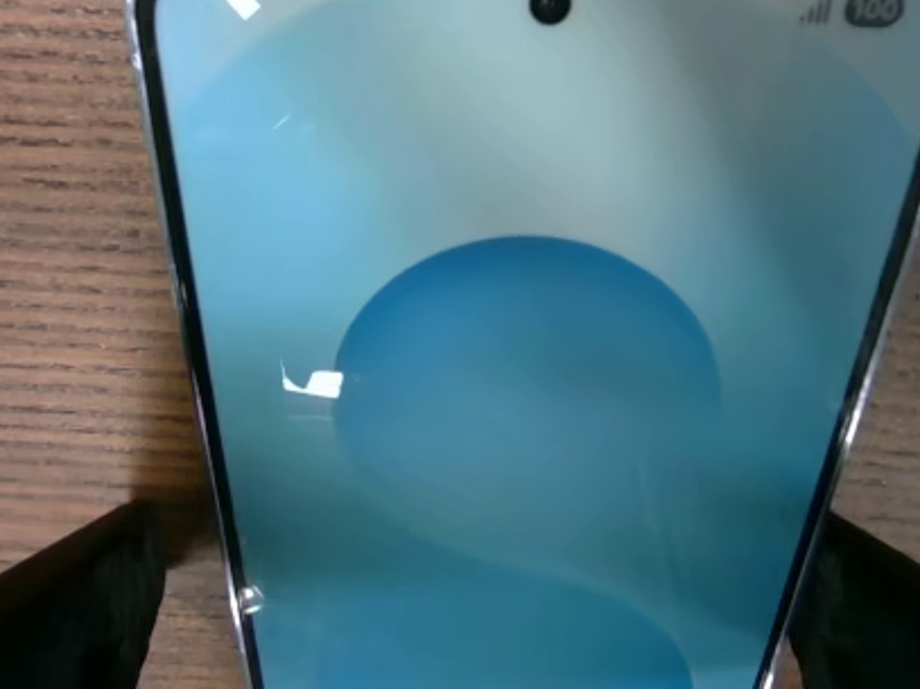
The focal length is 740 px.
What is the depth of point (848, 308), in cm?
7.3
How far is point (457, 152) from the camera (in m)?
0.065
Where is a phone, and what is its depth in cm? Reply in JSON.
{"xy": [550, 154], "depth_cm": 6.5}
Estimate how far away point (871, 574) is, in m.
0.076
